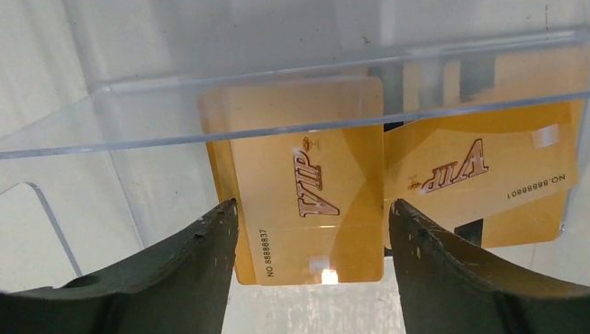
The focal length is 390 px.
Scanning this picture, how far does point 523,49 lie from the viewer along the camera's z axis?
0.443 feet

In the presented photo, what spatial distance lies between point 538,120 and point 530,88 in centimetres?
1.5

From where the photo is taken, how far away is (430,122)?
0.145 metres

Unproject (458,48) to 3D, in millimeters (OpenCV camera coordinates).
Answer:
(60, -44, 138)

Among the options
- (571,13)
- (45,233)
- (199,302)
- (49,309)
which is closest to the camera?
(49,309)

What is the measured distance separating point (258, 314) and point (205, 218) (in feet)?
0.308

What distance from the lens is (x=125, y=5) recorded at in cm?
13.7

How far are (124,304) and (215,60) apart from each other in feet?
0.329

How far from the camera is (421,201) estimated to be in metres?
0.160

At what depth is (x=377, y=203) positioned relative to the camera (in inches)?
5.79

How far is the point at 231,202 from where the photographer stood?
147mm

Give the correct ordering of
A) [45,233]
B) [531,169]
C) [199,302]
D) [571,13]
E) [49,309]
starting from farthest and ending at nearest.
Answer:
[45,233] > [531,169] > [571,13] > [199,302] > [49,309]

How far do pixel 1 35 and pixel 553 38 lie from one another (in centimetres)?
20.0

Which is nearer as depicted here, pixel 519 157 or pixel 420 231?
pixel 420 231

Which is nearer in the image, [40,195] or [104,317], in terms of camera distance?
[104,317]

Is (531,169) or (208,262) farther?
(531,169)

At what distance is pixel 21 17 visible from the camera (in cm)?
14.0

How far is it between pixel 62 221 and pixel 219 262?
0.315 ft

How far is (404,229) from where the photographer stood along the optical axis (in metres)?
0.125

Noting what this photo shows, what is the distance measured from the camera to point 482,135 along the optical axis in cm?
14.7

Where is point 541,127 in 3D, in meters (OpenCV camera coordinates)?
(0.097, -0.016, 0.145)

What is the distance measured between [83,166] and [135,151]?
0.080 feet

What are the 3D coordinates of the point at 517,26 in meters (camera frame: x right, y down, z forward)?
(0.081, -0.051, 0.134)
